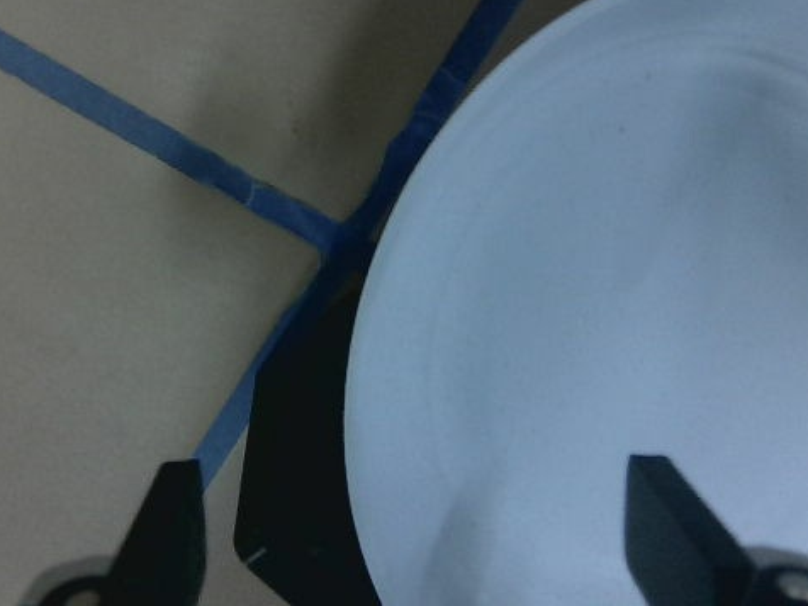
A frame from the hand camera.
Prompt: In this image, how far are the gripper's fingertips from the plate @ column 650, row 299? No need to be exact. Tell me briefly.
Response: My estimate: 91 mm.

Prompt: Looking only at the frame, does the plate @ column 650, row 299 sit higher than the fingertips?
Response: Yes.

